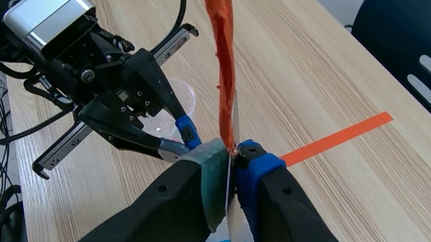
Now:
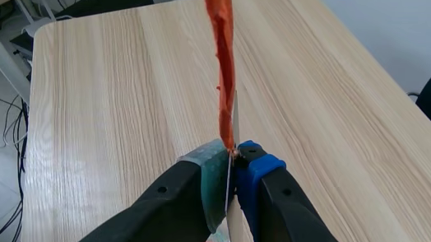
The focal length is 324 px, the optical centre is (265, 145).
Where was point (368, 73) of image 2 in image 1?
[303, 5]
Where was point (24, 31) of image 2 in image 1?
out of view
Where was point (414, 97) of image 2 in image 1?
[350, 28]
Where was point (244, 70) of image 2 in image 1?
[196, 9]
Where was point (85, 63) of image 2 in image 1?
hidden
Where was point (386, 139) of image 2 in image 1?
[318, 54]
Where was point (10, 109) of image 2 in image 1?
out of view
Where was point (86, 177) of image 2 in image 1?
hidden
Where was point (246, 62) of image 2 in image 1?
[197, 2]
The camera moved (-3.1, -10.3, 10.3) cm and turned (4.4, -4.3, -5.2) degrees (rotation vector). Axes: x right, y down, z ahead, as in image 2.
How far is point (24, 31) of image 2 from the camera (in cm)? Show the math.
Same point in image 1: out of view, so can't triangulate
Depth by eye ~ 94.7 cm
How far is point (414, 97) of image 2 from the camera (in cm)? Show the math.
Same point in image 1: (350, 28)
Lens distortion: small
With the camera's turn undone = (350, 28) rotated by (-4.4, 4.3, 5.2) degrees = (383, 62)
Parallax in y = 62 - 97 = -35 px
Pixels from centre = 62 - 145 = -83 px
Depth = (focal length * move down - pixels from centre * move ahead) / parallax = (324 * (-10.3) - (-83) * 10.3) / (-35) = (-3337.2 - (-854.9)) / (-35) = -2482.3 / (-35) = 70.9 cm
